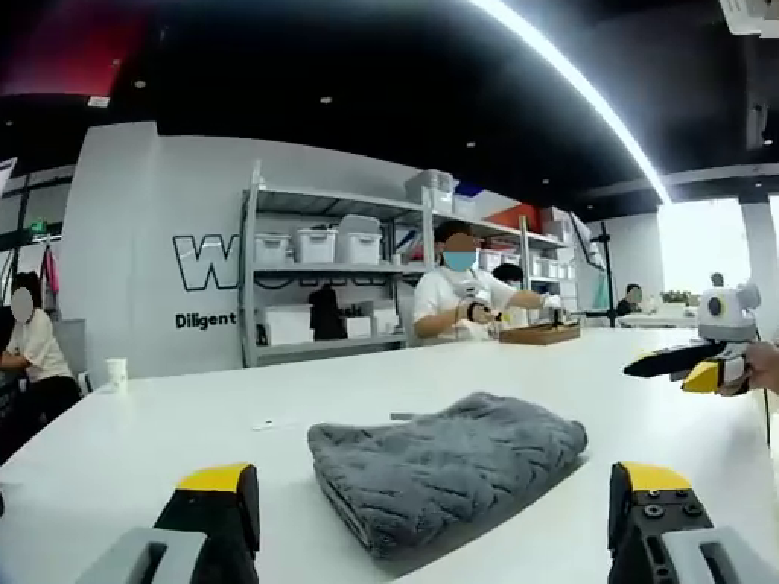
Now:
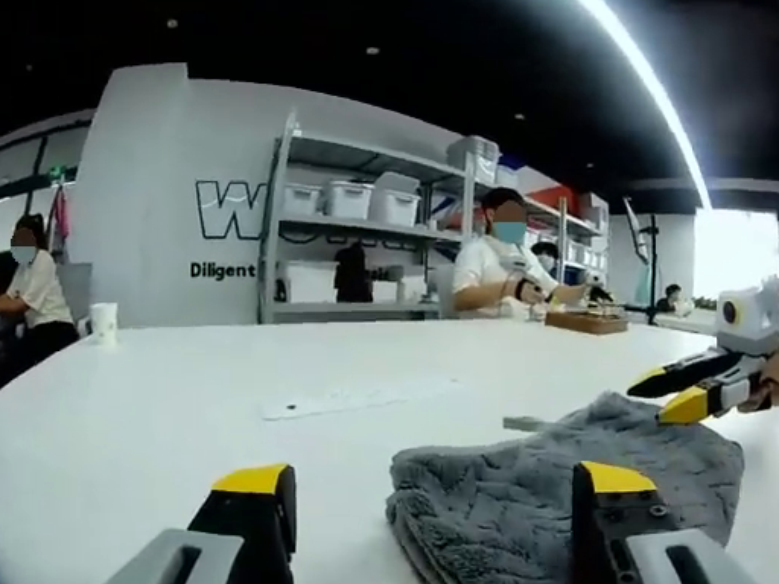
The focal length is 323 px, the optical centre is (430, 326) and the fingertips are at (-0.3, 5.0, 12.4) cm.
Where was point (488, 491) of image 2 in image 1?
[359, 447]
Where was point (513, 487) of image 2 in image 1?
[374, 445]
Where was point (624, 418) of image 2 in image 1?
[482, 409]
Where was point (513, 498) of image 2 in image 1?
[373, 450]
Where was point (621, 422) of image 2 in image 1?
[479, 411]
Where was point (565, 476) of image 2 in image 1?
[411, 441]
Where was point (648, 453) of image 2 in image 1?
[485, 430]
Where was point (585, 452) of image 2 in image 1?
[433, 430]
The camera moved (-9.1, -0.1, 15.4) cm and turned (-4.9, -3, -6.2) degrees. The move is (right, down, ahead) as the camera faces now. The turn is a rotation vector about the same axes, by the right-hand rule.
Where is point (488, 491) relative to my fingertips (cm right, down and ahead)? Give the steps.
Match in image 1: (359, 447)
Lens distortion: too large to triangulate
Estimated depth ≈ 14.2 cm
Right of the camera ≈ 2.9 cm
Down from the camera ≈ 8.1 cm
Offset = (right, down, depth) - fingertips = (2.9, 8.1, 14.2) - (-0.3, 5.0, 12.4) = (3.2, 3.1, 1.8) cm
Would closing now pinch that exact spot? no
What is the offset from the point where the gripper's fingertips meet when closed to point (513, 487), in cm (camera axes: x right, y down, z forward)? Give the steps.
Match in image 1: (374, 445)
Lens distortion: too large to triangulate
Estimated depth ≈ 14.8 cm
Right of the camera ≈ 4.3 cm
Down from the camera ≈ 8.3 cm
Offset = (right, down, depth) - fingertips = (4.3, 8.3, 14.8) - (-0.3, 5.0, 12.4) = (4.6, 3.3, 2.4) cm
Would closing now pinch that exact spot? no
